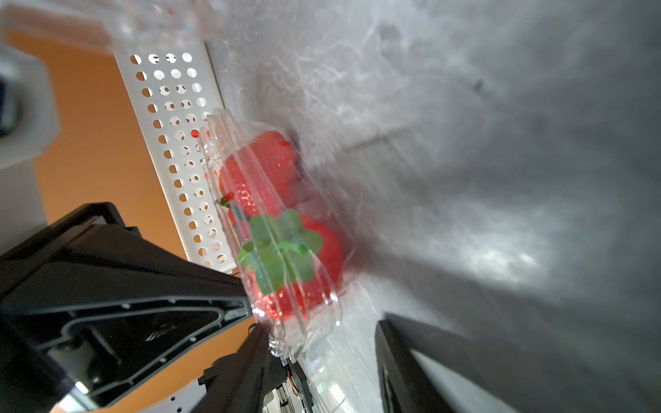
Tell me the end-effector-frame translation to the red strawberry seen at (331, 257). right by 0.2 centimetres, then up by 3.0 centimetres, then forward by 0.9 centimetres
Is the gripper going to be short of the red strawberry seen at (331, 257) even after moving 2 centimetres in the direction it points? no
